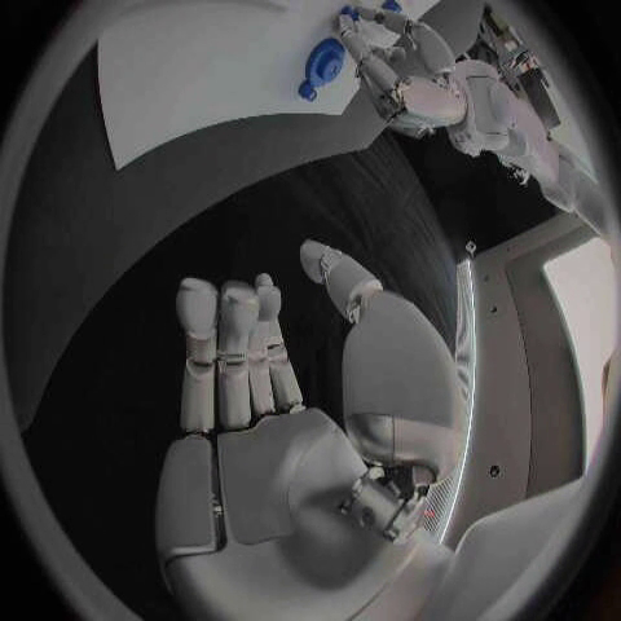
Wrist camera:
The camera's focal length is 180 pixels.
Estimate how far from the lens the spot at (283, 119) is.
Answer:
20.5 centimeters.
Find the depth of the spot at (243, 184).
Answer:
28.6 centimeters.
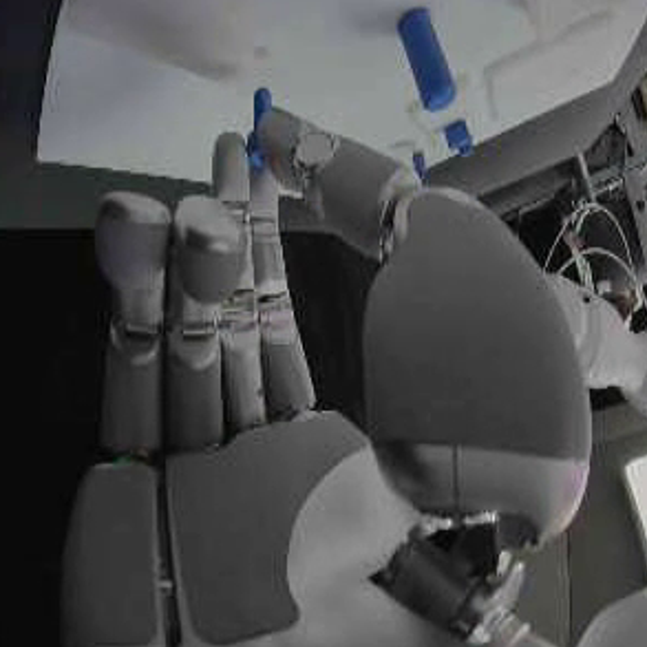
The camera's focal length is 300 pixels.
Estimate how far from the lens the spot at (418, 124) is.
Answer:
22.6 centimeters.
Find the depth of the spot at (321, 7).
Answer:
9.0 centimeters.
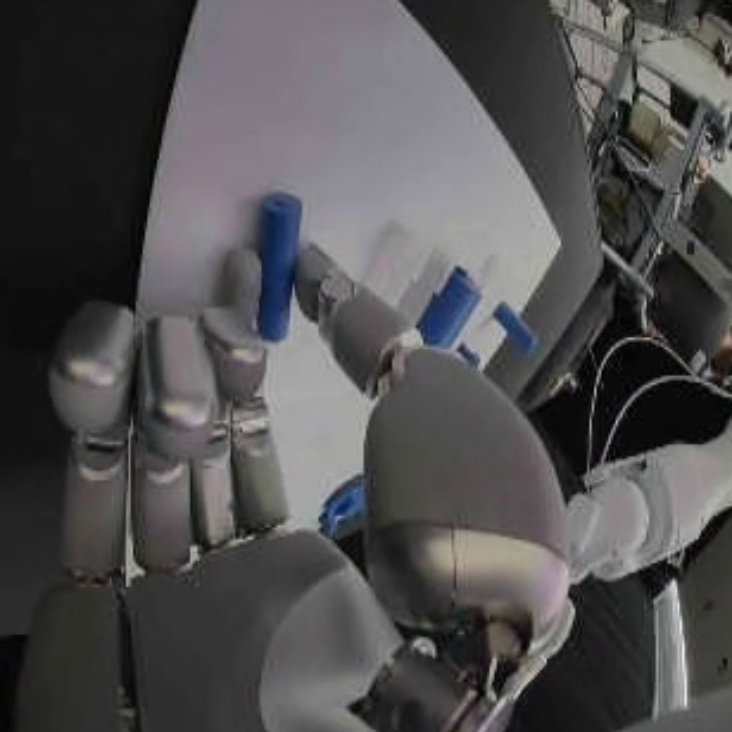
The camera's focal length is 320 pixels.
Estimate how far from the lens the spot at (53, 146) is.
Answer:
5.4 centimeters.
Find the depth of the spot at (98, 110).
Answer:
5.9 centimeters.
